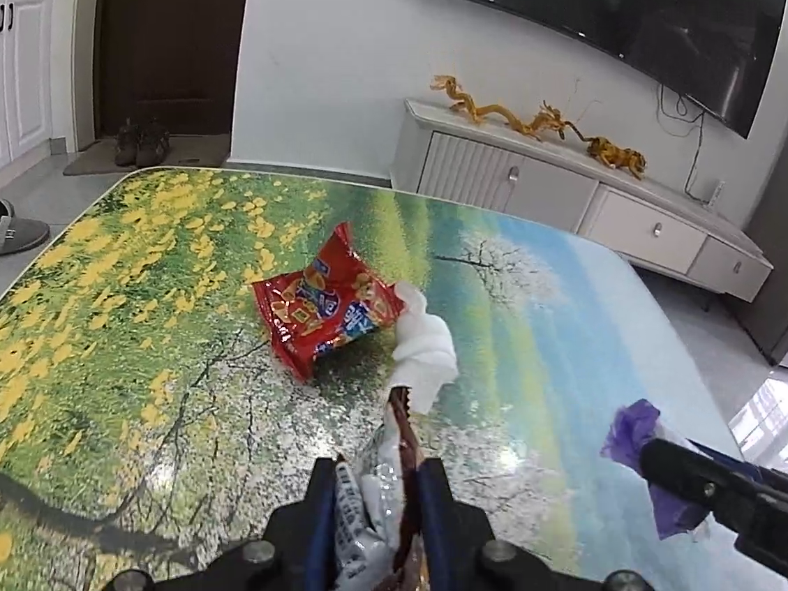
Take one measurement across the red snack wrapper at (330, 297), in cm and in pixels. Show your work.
True size ≈ 6.6 cm
Opposite edges: (271, 337), (371, 270)
Apparent size = sqrt((371 - 271)^2 + (337 - 270)^2) = 120 px
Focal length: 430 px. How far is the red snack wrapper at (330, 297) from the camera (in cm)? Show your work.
Depth = focal length * true size / apparent size = 430 * 6.6 / 120 = 23.6 cm
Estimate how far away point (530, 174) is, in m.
1.176
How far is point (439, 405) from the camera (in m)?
0.232
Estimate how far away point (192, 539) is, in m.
0.153
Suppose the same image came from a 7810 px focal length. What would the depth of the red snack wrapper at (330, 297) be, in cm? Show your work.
Depth = focal length * true size / apparent size = 7810 * 6.6 / 120 = 429.6 cm
